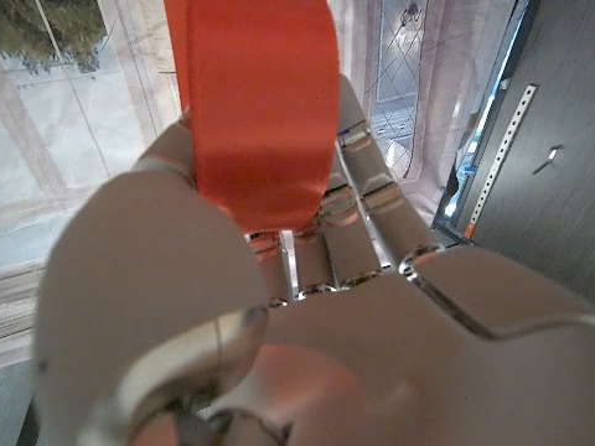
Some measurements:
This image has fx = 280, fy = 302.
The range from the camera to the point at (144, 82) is 424 mm.
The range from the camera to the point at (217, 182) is 75 mm.
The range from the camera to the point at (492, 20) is 634 mm.
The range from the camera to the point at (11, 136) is 382 mm.
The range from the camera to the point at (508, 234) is 1526 mm.
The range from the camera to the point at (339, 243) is 108 mm.
